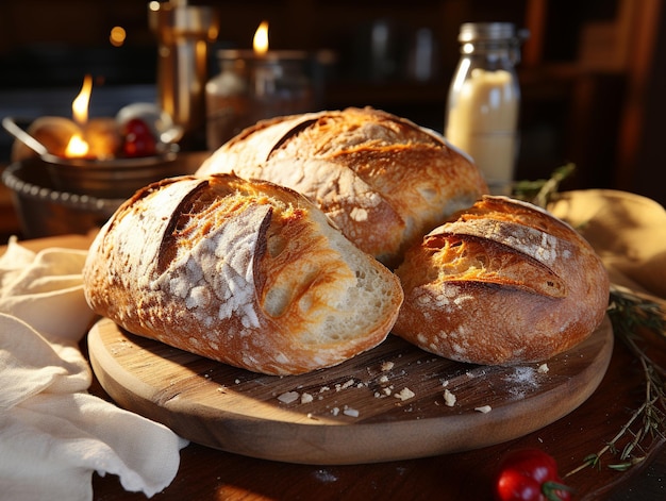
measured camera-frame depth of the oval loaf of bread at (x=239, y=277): 716 millimeters
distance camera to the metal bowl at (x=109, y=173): 1034 millimeters
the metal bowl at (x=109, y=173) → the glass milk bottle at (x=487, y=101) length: 385 millimeters
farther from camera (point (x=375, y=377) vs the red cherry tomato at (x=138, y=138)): the red cherry tomato at (x=138, y=138)
